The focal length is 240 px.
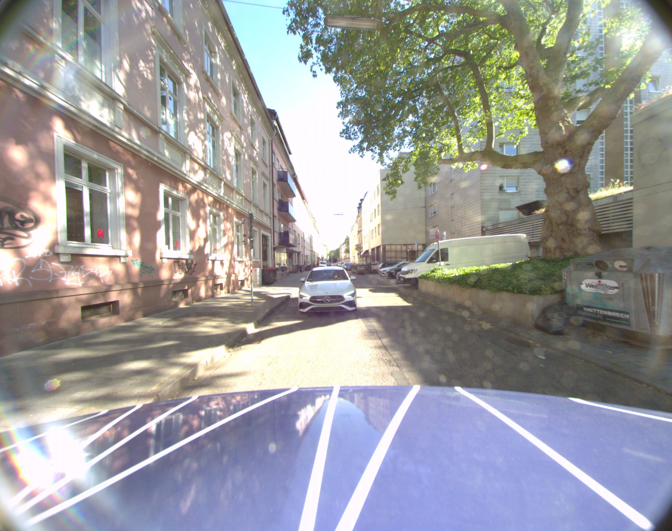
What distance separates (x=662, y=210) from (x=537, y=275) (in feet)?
25.3

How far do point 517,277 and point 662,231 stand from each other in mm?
7674

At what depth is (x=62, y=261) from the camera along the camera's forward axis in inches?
164

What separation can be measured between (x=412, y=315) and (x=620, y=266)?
442cm

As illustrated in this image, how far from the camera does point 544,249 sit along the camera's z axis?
28.7ft

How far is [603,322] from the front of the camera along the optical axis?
14.0ft

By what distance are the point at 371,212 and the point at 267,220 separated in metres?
24.9

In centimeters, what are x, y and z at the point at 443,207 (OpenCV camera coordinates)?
(1198, -687, 2673)

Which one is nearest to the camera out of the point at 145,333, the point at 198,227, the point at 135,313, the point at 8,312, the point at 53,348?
the point at 8,312

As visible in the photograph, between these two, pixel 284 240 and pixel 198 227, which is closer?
pixel 198 227

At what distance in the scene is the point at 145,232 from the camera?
20.1 feet

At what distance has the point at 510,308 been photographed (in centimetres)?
572

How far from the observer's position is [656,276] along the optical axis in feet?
11.9

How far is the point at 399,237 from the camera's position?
31.8 m

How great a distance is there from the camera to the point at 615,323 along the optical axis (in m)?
4.04

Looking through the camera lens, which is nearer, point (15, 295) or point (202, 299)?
point (15, 295)

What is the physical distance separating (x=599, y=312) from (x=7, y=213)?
9.89 m

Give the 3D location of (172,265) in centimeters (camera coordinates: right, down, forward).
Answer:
(-498, -7, 710)

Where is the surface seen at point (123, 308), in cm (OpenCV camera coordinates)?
(-488, 93, 538)

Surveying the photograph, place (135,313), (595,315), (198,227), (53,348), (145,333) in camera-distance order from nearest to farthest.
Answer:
(53,348), (595,315), (145,333), (135,313), (198,227)

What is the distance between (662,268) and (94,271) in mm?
10141

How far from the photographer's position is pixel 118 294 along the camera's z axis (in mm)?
5216

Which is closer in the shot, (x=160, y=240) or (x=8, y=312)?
(x=8, y=312)
